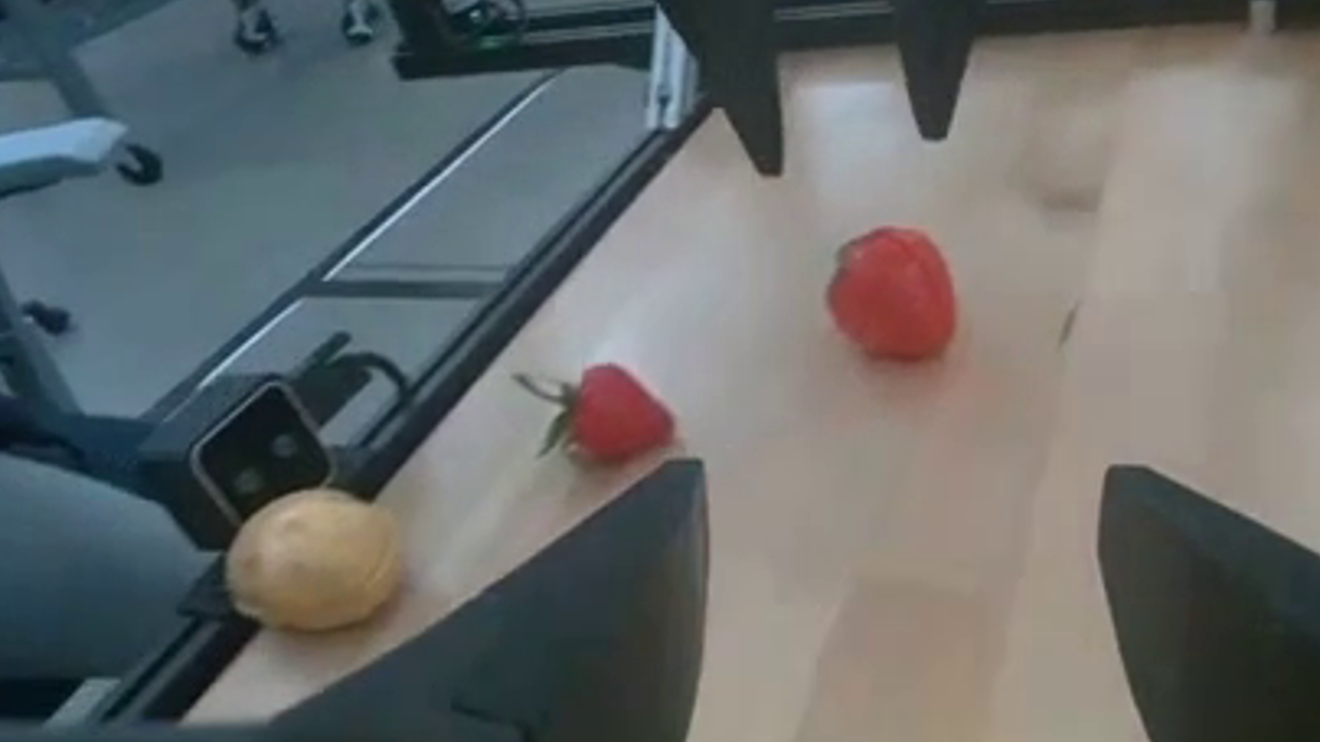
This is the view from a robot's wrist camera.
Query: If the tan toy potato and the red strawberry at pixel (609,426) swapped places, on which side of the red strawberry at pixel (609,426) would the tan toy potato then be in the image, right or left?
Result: right
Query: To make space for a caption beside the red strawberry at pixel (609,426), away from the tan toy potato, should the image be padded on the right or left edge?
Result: right
